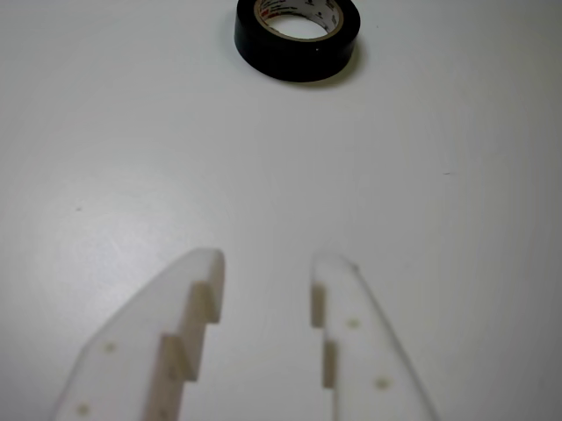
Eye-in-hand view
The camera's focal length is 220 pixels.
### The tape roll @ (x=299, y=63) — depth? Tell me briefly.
From the lens, the tape roll @ (x=299, y=63) is about 26.6 cm away.

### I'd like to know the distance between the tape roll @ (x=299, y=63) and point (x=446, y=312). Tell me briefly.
The estimated distance from point (x=446, y=312) to the tape roll @ (x=299, y=63) is 31.6 cm.

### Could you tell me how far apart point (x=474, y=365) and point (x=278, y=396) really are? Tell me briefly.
Going straight from point (x=474, y=365) to point (x=278, y=396) covers 18.2 cm.

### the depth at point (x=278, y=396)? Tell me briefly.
In this image, the depth of point (x=278, y=396) is roughly 18.1 cm.

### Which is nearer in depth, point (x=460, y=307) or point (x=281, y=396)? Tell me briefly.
Checking point (x=460, y=307) against point (x=281, y=396), the one with less depth is point (x=281, y=396).

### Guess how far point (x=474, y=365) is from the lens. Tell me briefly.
Point (x=474, y=365) has a depth from the camera of 19.5 cm.

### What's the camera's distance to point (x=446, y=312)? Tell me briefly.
Point (x=446, y=312) lies at roughly 20.7 cm from the camera.

